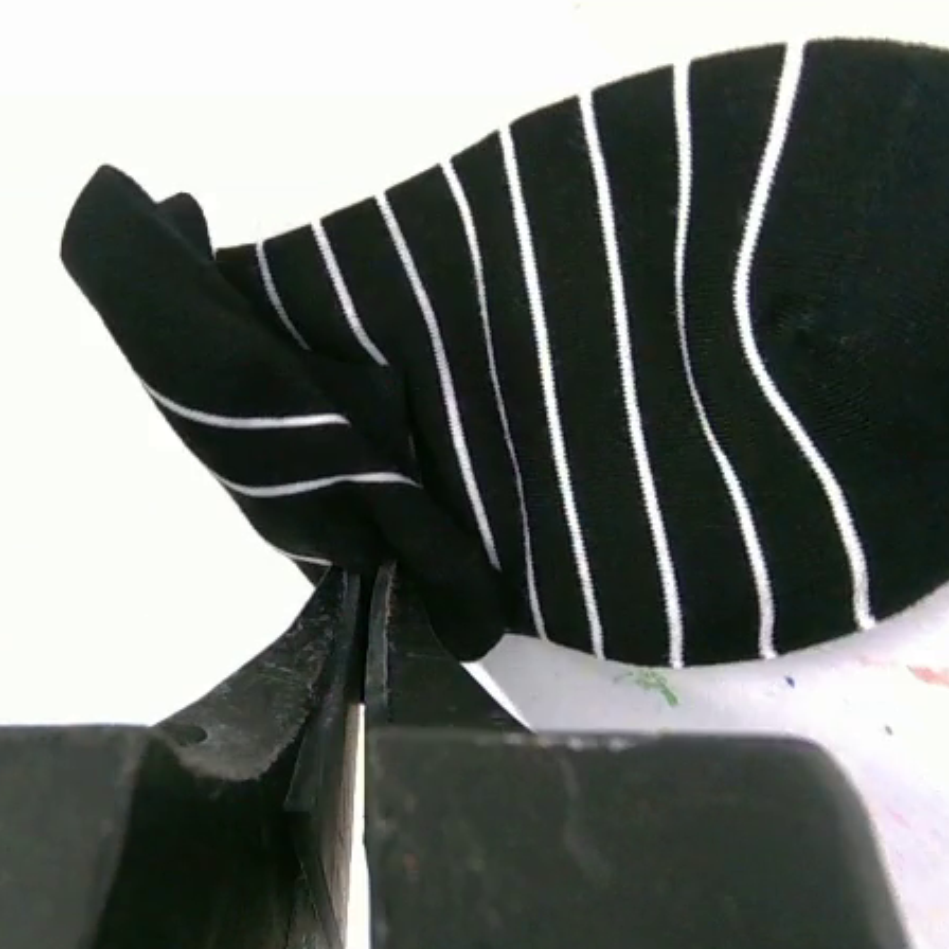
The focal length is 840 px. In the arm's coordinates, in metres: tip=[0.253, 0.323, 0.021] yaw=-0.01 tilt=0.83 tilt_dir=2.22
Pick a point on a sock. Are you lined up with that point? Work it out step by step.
Sock: pixel (678, 375)
Going straight down, the gripper lands at: (394, 569)
Gap right in the image ≈ 0.050 m
Gap up in the image ≈ 0.039 m
Image right, in the arm's axes = (cos(yaw), sin(yaw)) = (cos(-0.01), sin(-0.01)) = (1.000, -0.010)
Image up, in the arm's axes = (-sin(yaw), cos(yaw)) = (0.010, 1.000)
Move = gap right × image right + gap up × image up = 0.050 × (1.000, -0.010) + 0.039 × (0.010, 1.000) = (0.050, 0.038) m
Target = tip + move = (0.253, 0.323) + (0.050, 0.038) = (0.303, 0.361) m
Length of the move = √(0.050² + 0.038²) = 0.063 m
Lined up (within 0.02 m)? 0.063 ≥ 0.02, so no
